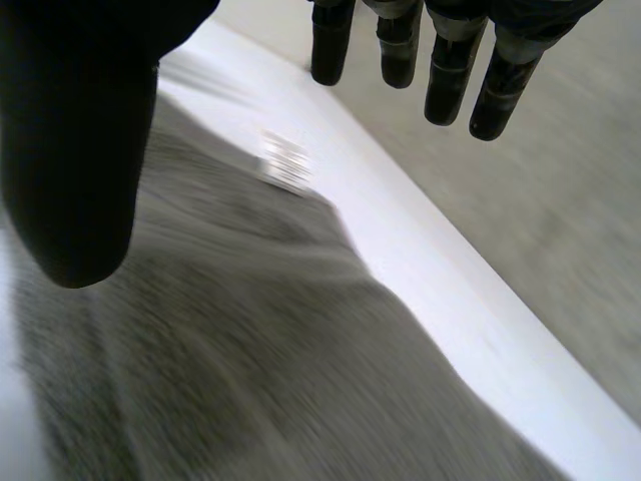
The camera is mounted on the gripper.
Roughly how far is pixel (523,253) from pixel (620,423) in the actual scene?
around 24.6 cm
Which has more distance from the camera: pixel (386,139) or pixel (620,423)?
pixel (386,139)
What's the z-distance of pixel (422,196) from the camera?
around 68.8 cm
